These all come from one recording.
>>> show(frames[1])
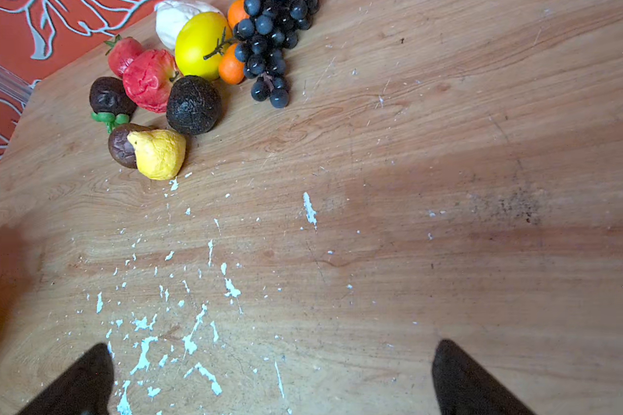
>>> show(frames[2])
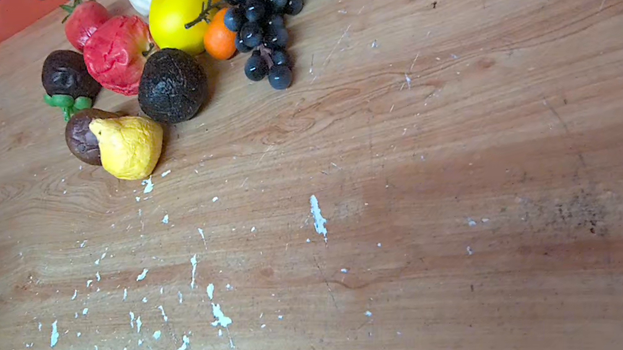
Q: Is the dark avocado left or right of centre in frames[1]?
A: left
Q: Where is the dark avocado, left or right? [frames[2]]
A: left
